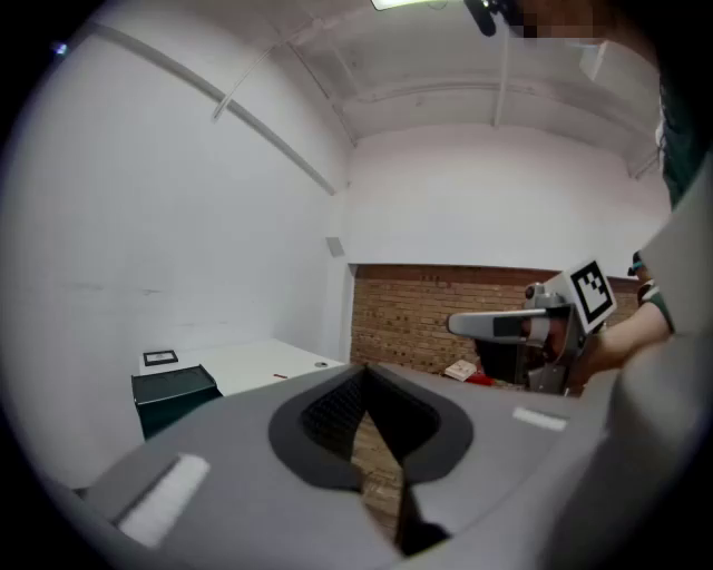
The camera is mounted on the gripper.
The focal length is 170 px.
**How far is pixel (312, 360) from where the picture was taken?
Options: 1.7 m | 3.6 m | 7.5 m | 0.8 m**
0.8 m

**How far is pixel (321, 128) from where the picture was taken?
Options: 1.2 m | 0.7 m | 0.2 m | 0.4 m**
1.2 m

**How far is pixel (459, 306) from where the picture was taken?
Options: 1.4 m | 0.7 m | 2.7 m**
1.4 m

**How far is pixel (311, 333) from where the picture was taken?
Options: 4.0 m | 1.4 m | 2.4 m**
1.4 m

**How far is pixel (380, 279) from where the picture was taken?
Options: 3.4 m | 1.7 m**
1.7 m

